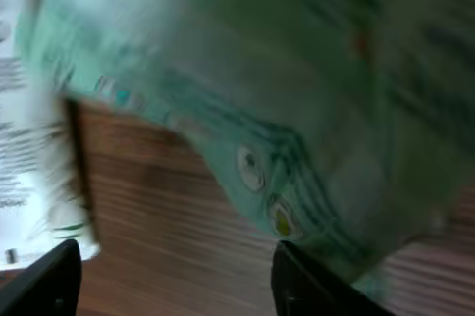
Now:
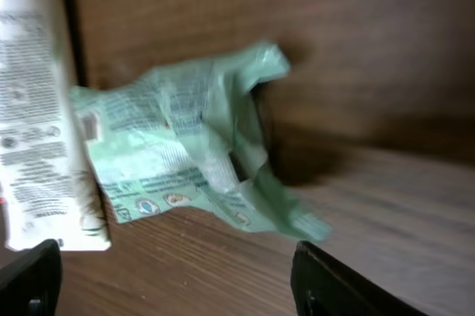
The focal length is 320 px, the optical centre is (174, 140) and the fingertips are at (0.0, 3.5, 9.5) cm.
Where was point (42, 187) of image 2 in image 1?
out of view
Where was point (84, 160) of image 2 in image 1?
[59, 96]
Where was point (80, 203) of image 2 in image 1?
[52, 182]
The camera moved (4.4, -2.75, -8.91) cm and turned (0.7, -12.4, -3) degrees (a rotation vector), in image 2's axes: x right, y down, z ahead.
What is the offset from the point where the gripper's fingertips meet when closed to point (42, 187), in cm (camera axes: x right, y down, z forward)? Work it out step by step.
Match in image 1: out of view, so can't triangulate
Depth by eye ~ 20.6 cm
Right of the camera = (x - centre x) * depth / focal length = (42 - 174) * 20.6 / 320 = -8.5 cm
Down from the camera = (y - centre y) * depth / focal length = (187 - 140) * 20.6 / 320 = 3.0 cm
From the fingertips = (right, down, depth) - fingertips = (-8.5, 3.0, 20.6) - (0.0, 3.5, 9.5) = (-8.5, -0.5, 11.1) cm
Between the fingers? no
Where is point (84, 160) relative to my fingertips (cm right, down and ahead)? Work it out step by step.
Match in image 1: (59, 96)
Lens distortion: small
Without the rotation = (59, 96) rotated by (-0.7, 12.4, 3) degrees = (135, 98)
Parallax in y = 98 - 160 = -62 px
Pixels from centre = 98 - 140 = -42 px
Depth = (focal length * move down - pixels from centre * move ahead) / parallax = (320 * (-2.75) - (-42) * (-8.91)) / (-62) = (-880 - 374.22) / (-62) = -1254.22 / (-62) = 20.2 cm
Right of the camera = (x - centre x) * depth / focal length = (84 - 174) * 20.2 / 320 = -5.7 cm
Down from the camera = (y - centre y) * depth / focal length = (160 - 140) * 20.2 / 320 = 1.3 cm
From the fingertips = (right, down, depth) - fingertips = (-5.7, 1.3, 20.2) - (0.0, 3.5, 9.5) = (-5.7, -2.2, 10.7) cm
Between the fingers? no
